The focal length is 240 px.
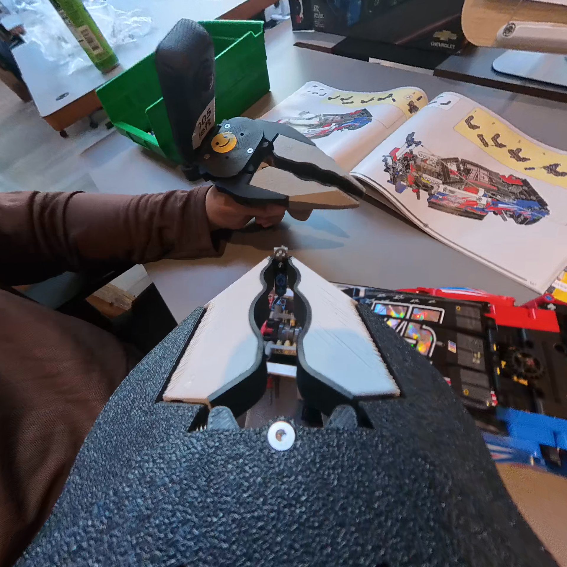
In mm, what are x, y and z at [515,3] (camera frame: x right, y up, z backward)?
(287, 346, -294)

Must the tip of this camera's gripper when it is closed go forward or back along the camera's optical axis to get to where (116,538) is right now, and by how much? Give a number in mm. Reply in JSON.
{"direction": "back", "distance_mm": 114}

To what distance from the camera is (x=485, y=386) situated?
0.151 metres

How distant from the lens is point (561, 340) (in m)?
0.163

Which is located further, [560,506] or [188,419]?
[560,506]

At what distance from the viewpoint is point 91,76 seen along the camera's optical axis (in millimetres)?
600

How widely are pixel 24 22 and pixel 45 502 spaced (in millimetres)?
1025

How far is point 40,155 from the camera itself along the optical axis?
2.451 m

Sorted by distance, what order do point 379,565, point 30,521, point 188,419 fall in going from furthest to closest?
point 30,521 → point 188,419 → point 379,565

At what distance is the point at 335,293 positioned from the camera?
4.05 inches

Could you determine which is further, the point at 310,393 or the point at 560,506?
the point at 560,506

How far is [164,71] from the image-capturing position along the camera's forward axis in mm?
160

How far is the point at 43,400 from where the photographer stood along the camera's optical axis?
0.232 metres

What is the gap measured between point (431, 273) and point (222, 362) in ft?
0.847

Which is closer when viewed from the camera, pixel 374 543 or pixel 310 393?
pixel 374 543

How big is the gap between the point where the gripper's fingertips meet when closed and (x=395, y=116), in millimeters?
333

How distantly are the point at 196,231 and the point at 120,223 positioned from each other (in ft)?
0.351

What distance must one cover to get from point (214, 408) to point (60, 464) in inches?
10.55

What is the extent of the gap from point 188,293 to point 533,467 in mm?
345

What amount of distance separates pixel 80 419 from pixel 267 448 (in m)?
0.294

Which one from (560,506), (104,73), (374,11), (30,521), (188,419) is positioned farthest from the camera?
(104,73)

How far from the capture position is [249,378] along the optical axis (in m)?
0.068

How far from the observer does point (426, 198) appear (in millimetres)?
284

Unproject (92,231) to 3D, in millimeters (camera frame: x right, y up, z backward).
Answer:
(-259, 70, -323)

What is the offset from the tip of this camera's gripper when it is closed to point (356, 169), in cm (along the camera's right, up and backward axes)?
(9.5, 13.3, -15.5)

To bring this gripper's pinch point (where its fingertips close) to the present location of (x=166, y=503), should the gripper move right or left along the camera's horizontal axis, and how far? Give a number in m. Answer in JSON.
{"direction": "left", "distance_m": 0.020}

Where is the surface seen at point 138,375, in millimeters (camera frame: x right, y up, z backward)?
(-42, -26, -68)
